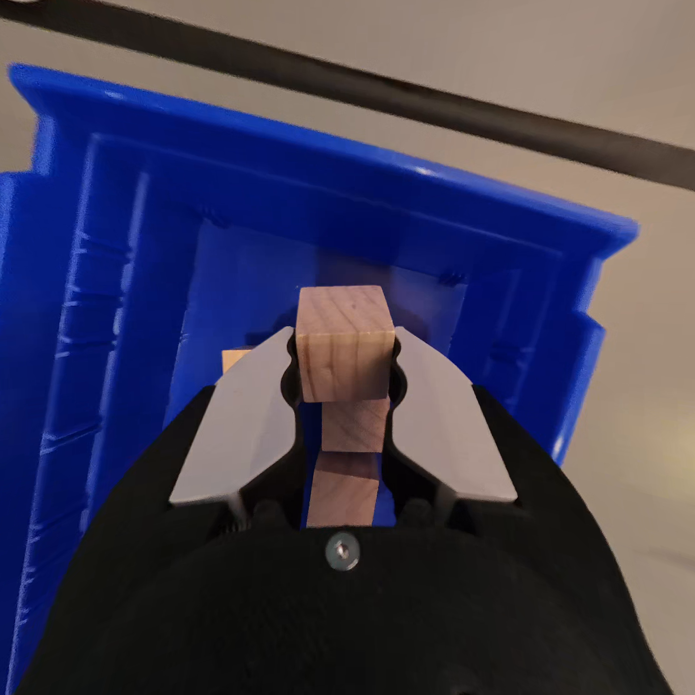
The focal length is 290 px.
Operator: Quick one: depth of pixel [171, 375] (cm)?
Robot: That's 20.6 cm.
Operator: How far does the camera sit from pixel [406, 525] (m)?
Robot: About 0.057 m.
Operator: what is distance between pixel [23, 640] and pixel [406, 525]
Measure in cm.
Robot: Around 23.1 cm, point to point.
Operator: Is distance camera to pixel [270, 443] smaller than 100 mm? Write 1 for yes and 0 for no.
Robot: 1
